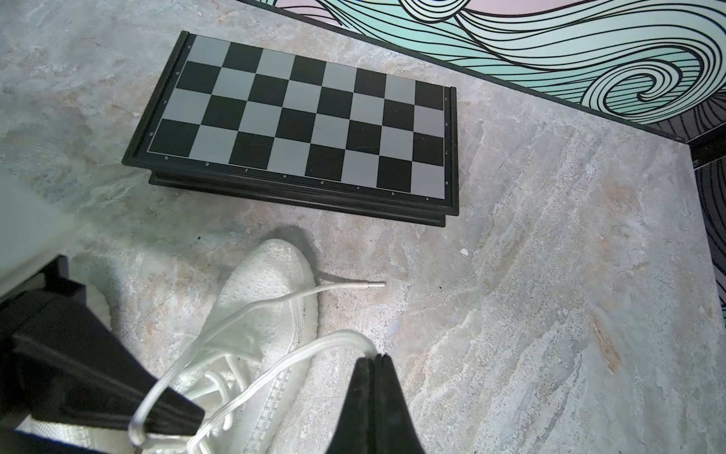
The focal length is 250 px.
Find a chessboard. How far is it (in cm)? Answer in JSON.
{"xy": [261, 123], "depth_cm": 26.2}
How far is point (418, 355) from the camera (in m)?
0.25
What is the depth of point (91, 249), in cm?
24.6
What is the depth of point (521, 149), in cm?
34.2
